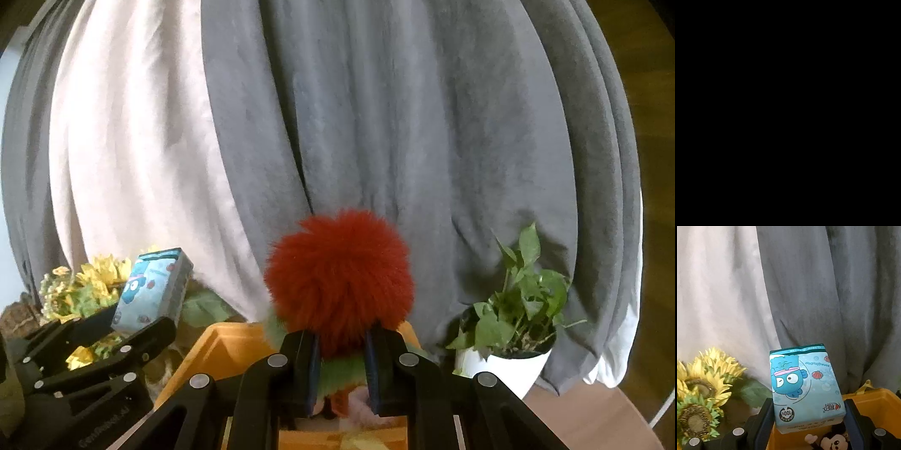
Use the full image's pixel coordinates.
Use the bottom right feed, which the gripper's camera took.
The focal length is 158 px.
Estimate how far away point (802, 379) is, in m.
0.118
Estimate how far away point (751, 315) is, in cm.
28.7
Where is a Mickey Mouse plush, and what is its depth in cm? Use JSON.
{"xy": [829, 448], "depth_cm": 29.1}
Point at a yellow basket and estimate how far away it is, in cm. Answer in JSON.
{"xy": [888, 403], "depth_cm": 32.6}
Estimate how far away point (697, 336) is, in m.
0.281
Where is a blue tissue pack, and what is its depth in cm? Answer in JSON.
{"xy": [806, 387], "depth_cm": 11.3}
